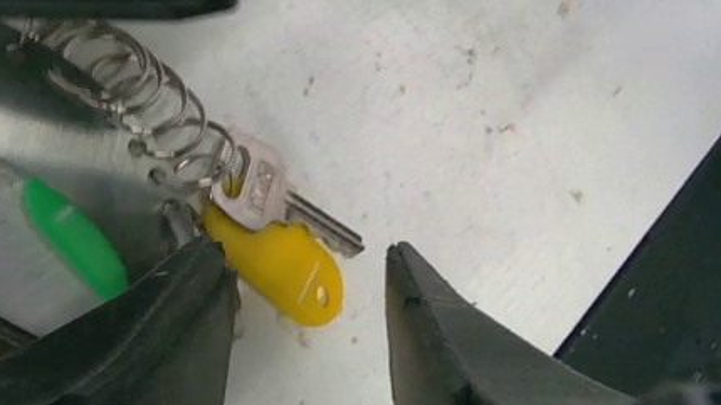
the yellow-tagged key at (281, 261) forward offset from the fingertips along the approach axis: 19 millimetres
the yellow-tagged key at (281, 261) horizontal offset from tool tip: Left: 7 millimetres
